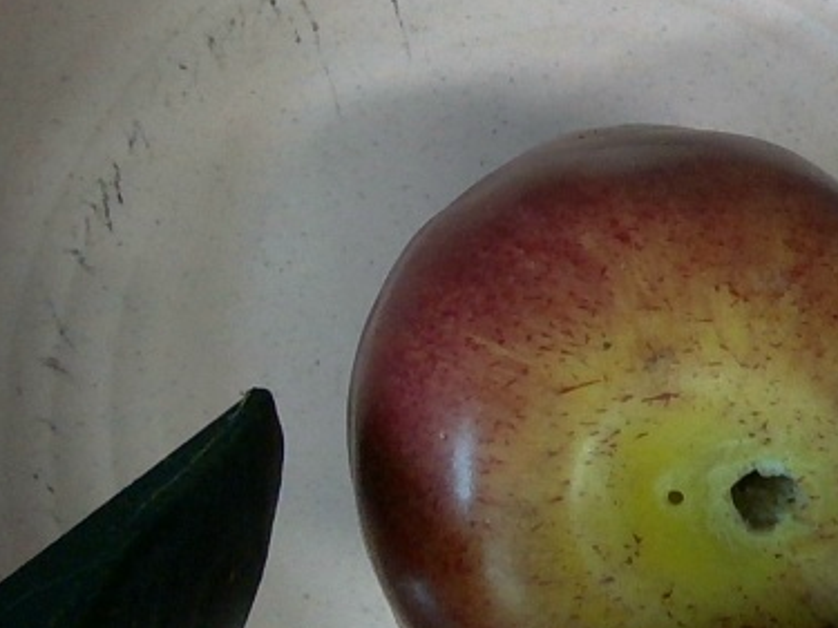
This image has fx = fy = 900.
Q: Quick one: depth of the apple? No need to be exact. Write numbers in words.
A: eight centimetres
